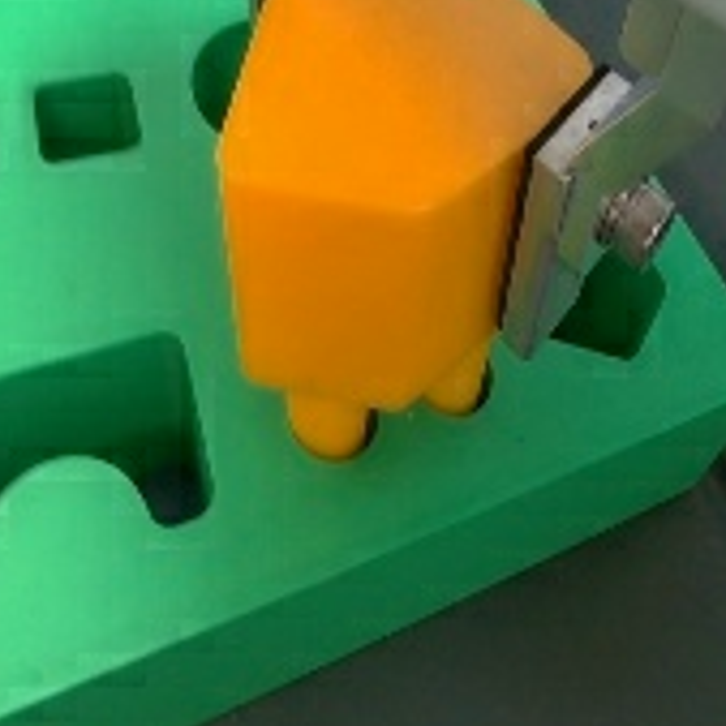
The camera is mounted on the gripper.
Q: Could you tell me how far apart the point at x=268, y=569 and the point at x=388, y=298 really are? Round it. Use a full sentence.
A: The actual distance between the point at x=268, y=569 and the point at x=388, y=298 is close to 5 cm.
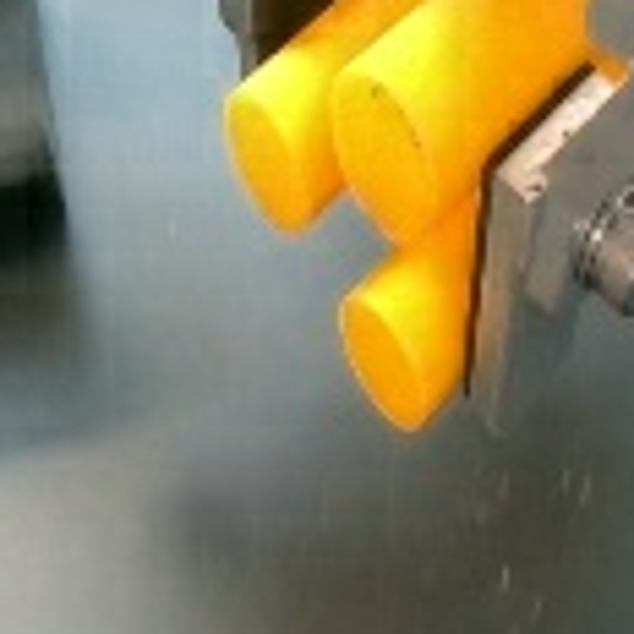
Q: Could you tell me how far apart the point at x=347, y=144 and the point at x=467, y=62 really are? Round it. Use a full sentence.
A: The actual distance between the point at x=347, y=144 and the point at x=467, y=62 is close to 2 cm.
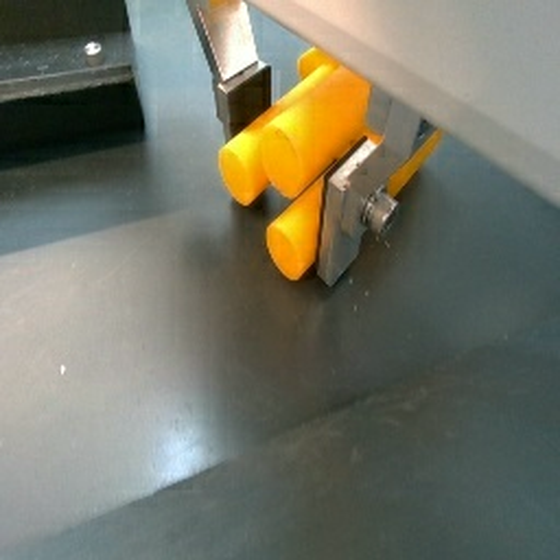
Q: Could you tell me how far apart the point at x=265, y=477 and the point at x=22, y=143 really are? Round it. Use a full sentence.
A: The actual distance between the point at x=265, y=477 and the point at x=22, y=143 is close to 17 cm.
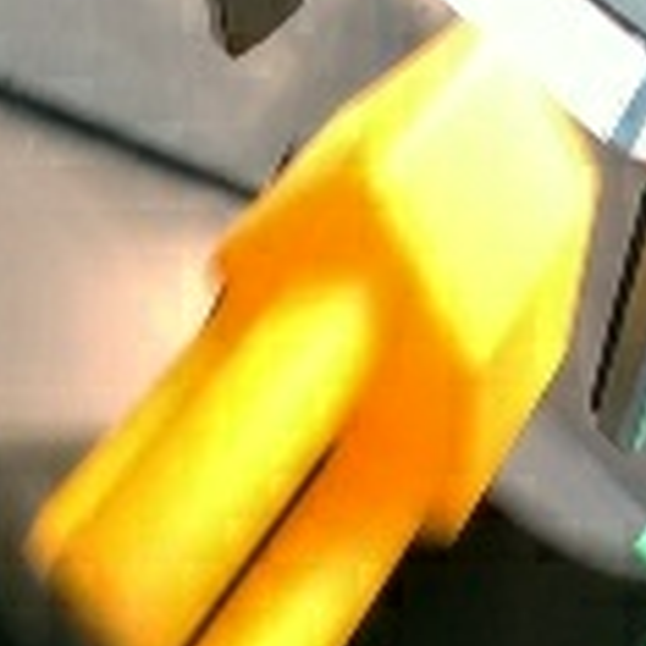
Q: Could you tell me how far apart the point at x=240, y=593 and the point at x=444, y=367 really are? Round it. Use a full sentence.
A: The actual distance between the point at x=240, y=593 and the point at x=444, y=367 is close to 4 cm.
